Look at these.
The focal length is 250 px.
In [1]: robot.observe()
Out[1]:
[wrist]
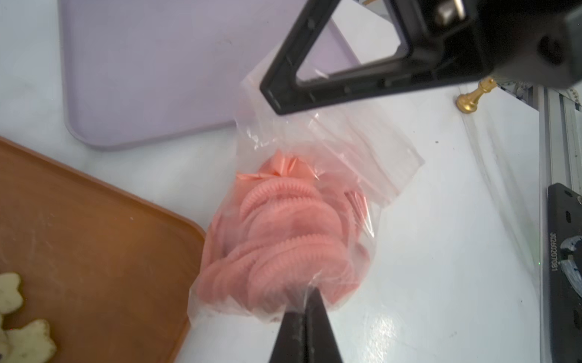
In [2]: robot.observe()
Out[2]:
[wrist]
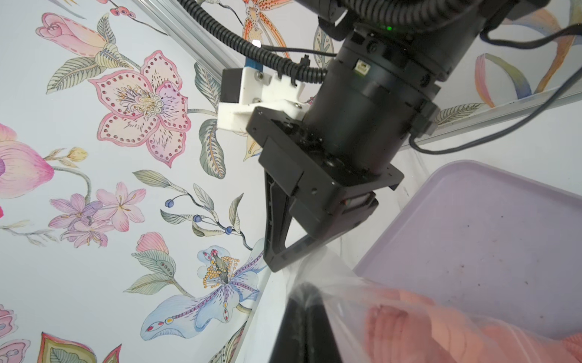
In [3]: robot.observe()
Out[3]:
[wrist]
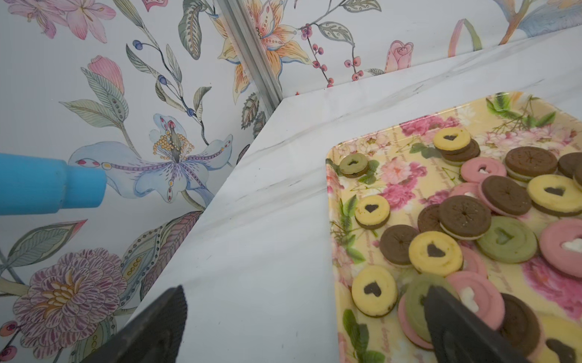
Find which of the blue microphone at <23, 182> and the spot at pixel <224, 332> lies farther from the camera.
the spot at pixel <224, 332>
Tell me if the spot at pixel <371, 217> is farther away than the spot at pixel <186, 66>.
no
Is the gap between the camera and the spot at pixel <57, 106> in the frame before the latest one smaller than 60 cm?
yes
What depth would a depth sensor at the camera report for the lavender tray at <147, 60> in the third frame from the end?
roughly 26.3 cm
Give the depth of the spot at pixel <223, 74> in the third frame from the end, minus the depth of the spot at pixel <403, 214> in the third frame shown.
7.4 cm
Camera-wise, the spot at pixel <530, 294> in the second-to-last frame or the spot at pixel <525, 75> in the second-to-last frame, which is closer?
the spot at pixel <530, 294> in the second-to-last frame
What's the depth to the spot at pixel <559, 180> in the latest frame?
roughly 15.9 cm
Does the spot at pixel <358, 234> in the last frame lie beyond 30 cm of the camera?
no
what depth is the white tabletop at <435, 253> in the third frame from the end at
roughly 24.0 cm
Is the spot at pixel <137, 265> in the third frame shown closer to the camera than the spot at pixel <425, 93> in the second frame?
no
